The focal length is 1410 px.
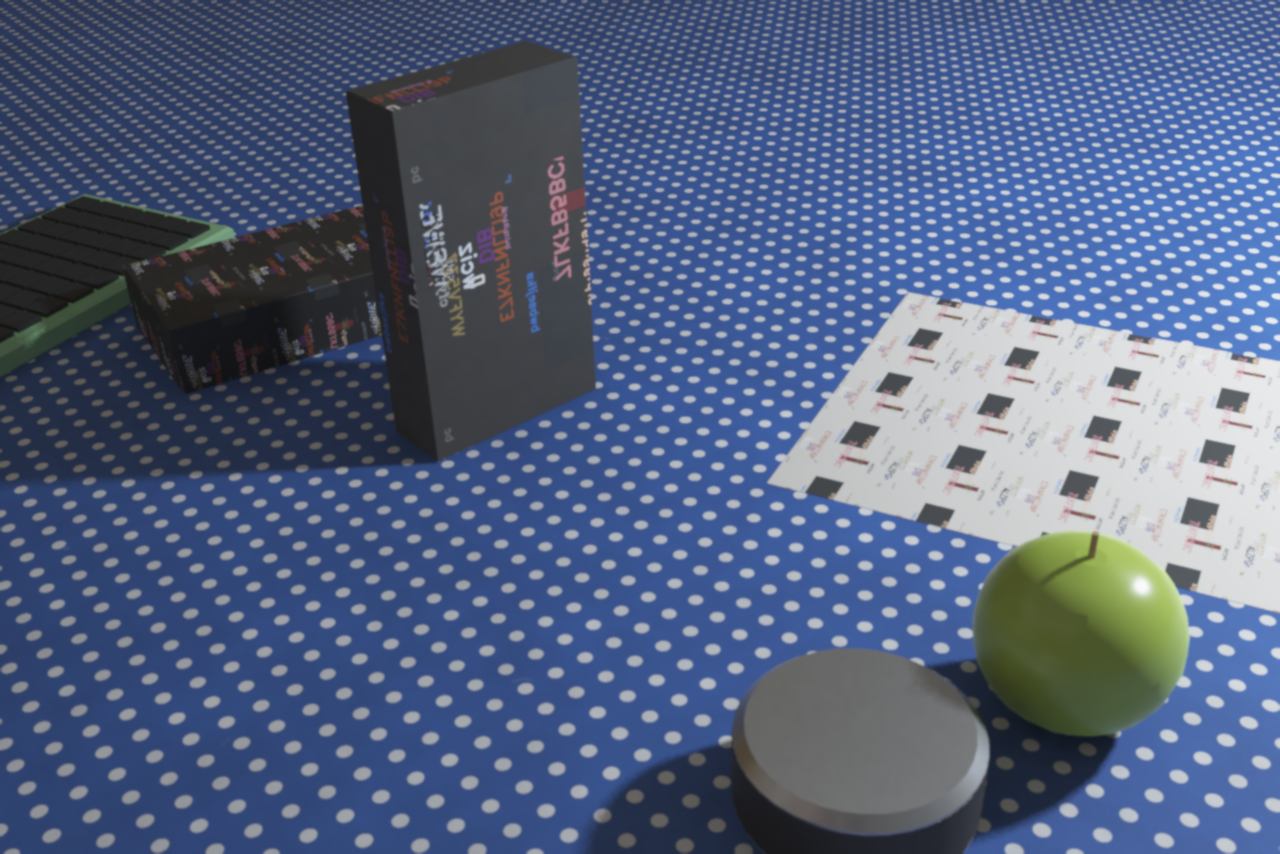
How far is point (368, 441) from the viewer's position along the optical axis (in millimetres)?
691

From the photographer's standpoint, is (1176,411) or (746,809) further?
(1176,411)

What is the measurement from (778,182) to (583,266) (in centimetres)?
30.2

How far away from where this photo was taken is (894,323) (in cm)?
77.5

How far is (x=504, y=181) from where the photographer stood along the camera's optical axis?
2.075 feet

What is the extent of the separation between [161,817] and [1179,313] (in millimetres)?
580

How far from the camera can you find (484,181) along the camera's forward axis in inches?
24.61

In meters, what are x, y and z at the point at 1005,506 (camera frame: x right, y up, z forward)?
(0.163, -0.036, 0.628)

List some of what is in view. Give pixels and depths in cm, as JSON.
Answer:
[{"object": "can", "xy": [857, 758], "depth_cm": 45.6}]

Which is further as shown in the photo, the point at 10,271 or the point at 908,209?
the point at 908,209

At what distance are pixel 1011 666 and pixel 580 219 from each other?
11.98 inches

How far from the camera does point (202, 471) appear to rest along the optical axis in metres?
0.67

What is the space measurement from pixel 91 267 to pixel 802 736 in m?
0.56

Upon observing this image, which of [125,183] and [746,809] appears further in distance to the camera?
[125,183]

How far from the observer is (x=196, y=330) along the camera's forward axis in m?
0.72

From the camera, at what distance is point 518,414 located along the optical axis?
69.6cm

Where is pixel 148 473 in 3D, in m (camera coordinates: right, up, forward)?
(-0.235, -0.022, 0.674)

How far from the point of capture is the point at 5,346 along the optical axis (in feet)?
2.48
